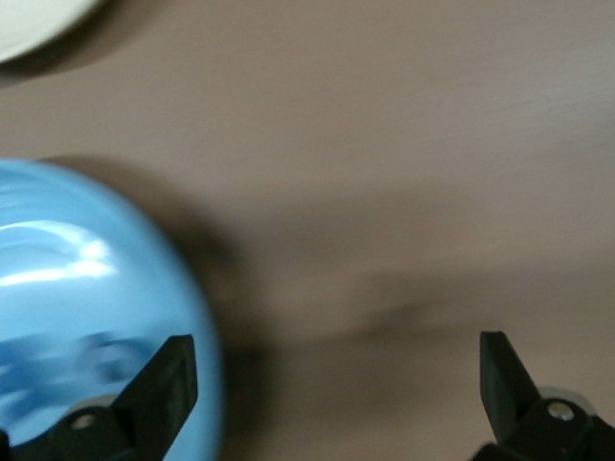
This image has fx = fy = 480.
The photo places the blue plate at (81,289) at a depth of 21.7 cm.
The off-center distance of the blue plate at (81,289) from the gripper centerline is 12.0 cm to the left.
